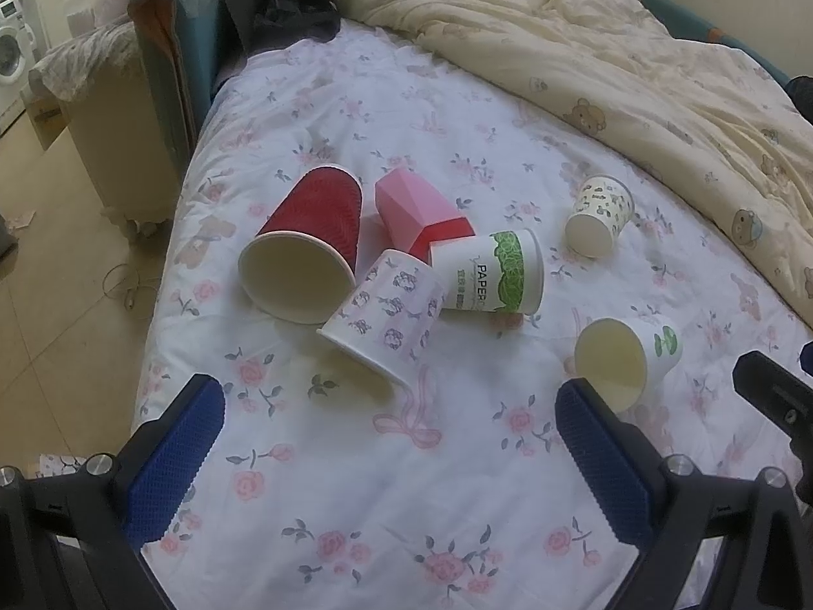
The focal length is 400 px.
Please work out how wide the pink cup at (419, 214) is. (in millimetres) 56 mm
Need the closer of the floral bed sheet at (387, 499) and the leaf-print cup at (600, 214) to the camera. the floral bed sheet
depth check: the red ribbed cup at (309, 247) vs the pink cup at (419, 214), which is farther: the pink cup
